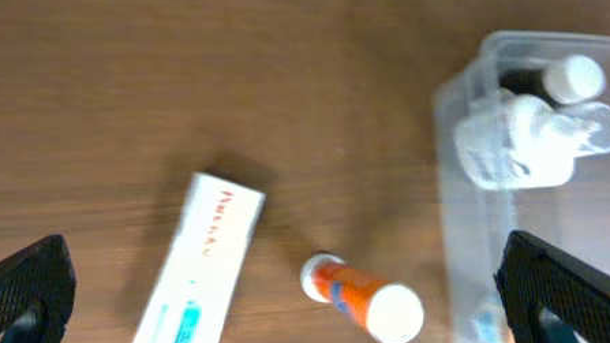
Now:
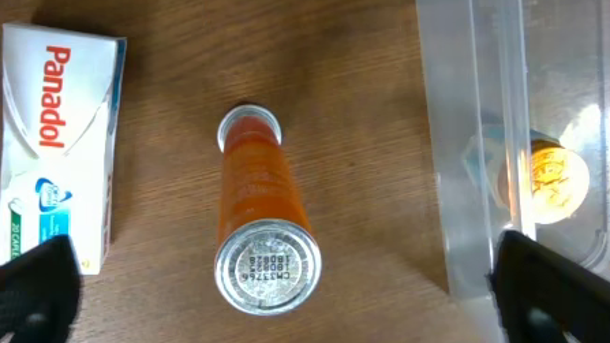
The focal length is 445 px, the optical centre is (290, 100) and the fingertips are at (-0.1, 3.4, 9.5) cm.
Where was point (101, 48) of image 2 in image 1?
[251, 197]
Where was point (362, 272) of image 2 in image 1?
out of view
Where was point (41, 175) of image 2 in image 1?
[192, 278]
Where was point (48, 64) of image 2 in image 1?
[219, 201]
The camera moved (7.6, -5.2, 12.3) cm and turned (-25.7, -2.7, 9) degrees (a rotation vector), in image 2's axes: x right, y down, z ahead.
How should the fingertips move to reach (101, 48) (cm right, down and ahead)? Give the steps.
In image 1: (251, 197)
Lens distortion: small
With the camera's turn undone = (251, 197) rotated by (25.7, 2.7, -9) degrees = (272, -2)
Parallax in x = 272 − 101 = 171 px
Pixels from centre = 272 − 290 = -18 px
Depth = (focal length × move right − pixels from centre × move ahead) / parallax = (445 × 7.6 − (-18) × 12.3) / 171 = (3382 − (-221.4)) / 171 = 3603.4 / 171 = 21.1 cm
Right of the camera = (x − centre x) × depth / focal length = (101 − 290) × 21.1 / 445 = -9.0 cm
Down from the camera = (y − centre y) × depth / focal length = (48 − 100) × 21.1 / 445 = -2.5 cm
Offset = (right, down, depth) − fingertips = (-9.0, -2.5, 21.1) − (-0.1, 3.4, 9.5) = (-8.9, -5.9, 11.6) cm
Would the fingertips close on that exact spot? no
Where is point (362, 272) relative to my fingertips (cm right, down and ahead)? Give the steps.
In image 1: out of view, so can't triangulate
Depth ≈ 27.0 cm
Right of the camera = (x − centre x) × depth / focal length = (362 − 290) × 27.0 / 445 = 4.4 cm
Down from the camera = (y − centre y) × depth / focal length = (272 − 100) × 27.0 / 445 = 10.4 cm
Offset = (right, down, depth) − fingertips = (4.4, 10.4, 27.0) − (-0.1, 3.4, 9.5) = (4.5, 7.0, 17.5) cm
Would the fingertips close on that exact spot? no
